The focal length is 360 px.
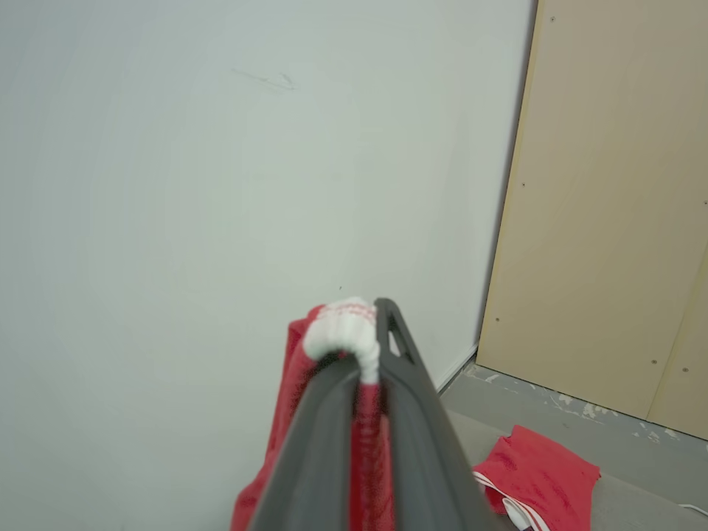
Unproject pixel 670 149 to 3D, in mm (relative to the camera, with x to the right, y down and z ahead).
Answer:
(889, -326, 976)

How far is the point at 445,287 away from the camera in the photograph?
1.05m

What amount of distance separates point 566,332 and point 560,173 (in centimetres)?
54.2

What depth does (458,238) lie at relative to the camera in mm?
1046

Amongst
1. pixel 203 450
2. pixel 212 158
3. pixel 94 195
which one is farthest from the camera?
pixel 203 450

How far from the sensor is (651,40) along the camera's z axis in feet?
3.09

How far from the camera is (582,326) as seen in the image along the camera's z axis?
122.3 centimetres

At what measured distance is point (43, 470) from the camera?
1.076ft

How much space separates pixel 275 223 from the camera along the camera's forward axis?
0.49m

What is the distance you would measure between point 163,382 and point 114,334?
8.4 centimetres

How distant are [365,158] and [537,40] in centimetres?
89.8

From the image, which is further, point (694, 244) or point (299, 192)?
point (694, 244)

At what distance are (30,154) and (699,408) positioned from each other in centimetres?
163.3

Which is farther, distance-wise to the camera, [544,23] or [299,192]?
[544,23]

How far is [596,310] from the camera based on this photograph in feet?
3.90

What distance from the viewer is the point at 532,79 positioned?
1.13m

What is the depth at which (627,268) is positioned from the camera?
1106 millimetres

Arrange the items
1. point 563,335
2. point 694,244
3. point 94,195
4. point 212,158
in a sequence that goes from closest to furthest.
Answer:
point 94,195, point 212,158, point 694,244, point 563,335

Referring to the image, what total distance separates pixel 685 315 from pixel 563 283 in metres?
0.34

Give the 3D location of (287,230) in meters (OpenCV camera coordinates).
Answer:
(-0.092, -0.050, 0.514)

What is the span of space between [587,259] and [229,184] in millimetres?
1171

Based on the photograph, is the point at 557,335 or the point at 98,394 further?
the point at 557,335

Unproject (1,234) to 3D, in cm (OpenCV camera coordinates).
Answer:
(-27.0, -2.3, 27.3)
